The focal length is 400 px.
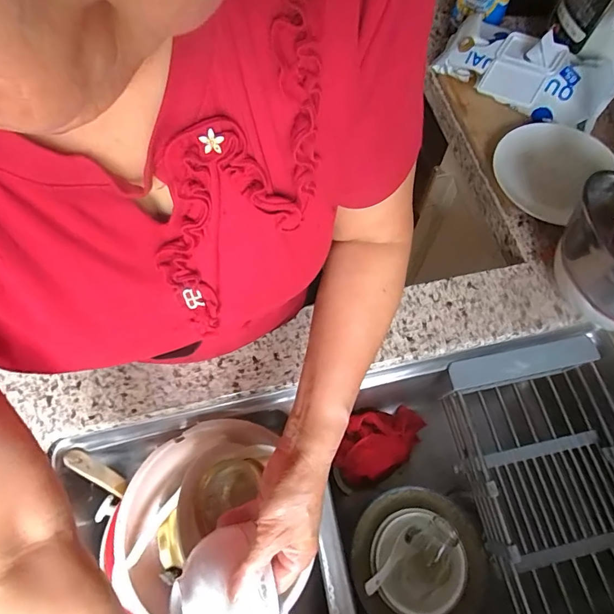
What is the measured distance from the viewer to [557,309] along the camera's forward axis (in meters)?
0.562

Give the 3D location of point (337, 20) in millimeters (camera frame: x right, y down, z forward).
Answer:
(15, -138, 190)

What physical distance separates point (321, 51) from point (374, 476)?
616 millimetres

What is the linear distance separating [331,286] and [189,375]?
0.266 m

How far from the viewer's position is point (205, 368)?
20.98 inches

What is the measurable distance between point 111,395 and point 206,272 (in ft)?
1.080

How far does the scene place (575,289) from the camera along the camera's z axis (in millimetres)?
500

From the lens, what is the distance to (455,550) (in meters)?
0.583

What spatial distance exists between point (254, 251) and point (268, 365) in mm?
260

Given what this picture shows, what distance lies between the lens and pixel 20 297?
0.739 feet

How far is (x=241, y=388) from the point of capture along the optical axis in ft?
1.713

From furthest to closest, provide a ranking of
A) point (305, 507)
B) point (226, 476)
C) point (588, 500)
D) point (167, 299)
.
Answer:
1. point (588, 500)
2. point (226, 476)
3. point (305, 507)
4. point (167, 299)

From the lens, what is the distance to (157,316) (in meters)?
0.282

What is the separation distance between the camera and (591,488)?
1.880 feet

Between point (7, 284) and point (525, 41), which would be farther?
point (525, 41)

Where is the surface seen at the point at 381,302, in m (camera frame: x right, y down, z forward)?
(0.067, -0.004, 0.359)

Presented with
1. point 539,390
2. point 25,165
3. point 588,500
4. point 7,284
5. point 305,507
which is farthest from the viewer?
point 539,390

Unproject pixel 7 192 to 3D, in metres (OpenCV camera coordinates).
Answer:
(-0.144, -0.055, 0.196)

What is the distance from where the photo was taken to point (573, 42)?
0.658 meters

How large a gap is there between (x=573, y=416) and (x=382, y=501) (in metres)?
0.329

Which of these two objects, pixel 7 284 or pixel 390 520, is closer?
pixel 7 284

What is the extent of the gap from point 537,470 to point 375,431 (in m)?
0.247

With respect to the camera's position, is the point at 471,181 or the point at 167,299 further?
the point at 471,181
